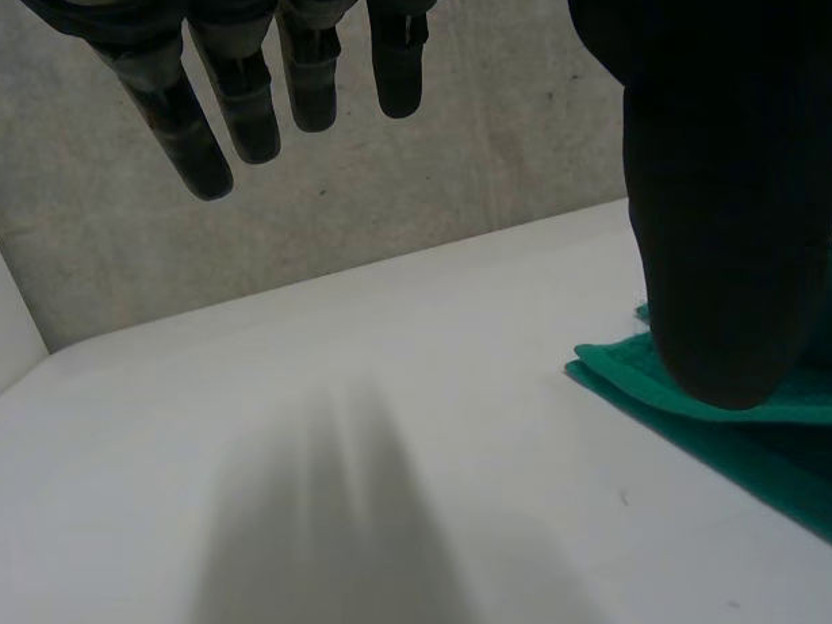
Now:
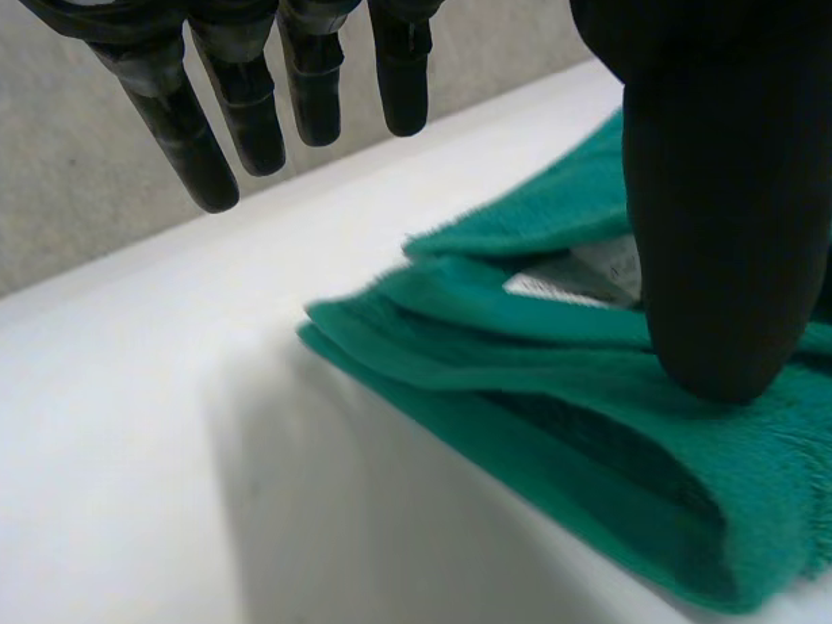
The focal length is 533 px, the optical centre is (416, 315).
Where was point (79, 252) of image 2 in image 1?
[308, 267]
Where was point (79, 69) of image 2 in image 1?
[346, 119]
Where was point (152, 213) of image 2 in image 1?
[373, 243]
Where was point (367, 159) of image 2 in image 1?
[570, 222]
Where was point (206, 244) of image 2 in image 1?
[432, 278]
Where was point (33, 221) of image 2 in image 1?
[282, 236]
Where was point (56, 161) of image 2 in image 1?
[311, 190]
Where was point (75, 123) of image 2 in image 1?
[332, 161]
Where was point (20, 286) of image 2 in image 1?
[259, 288]
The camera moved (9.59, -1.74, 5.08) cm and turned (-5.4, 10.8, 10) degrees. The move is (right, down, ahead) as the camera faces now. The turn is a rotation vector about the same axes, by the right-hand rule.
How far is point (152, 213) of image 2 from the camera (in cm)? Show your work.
Match in image 1: (373, 243)
Lens distortion: small
Corrected for the turn = (373, 243) rotated by (5.4, -10.8, -10) degrees = (251, 206)
Shift in x = 251 − 152 = 99 px
Pixels from centre = 251 − 416 = -165 px
Depth = (focal length × move right − pixels from centre × move ahead) / shift = (533 × 9.59 − (-165) × 5.08) / 99 = (5111.47 − (-838.2)) / 99 = 5949.67 / 99 = 60.1 cm
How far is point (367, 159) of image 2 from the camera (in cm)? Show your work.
Match in image 1: (570, 222)
Lens distortion: small
Corrected for the turn = (570, 222) rotated by (5.4, -10.8, -10) degrees = (446, 157)
Shift in x = 446 − 367 = 79 px
Pixels from centre = 446 − 416 = 30 px
Depth = (focal length × move right − pixels from centre × move ahead) / shift = (533 × 9.59 − 30 × 5.08) / 79 = (5111.47 − 152.4) / 79 = 4959.07 / 79 = 62.8 cm
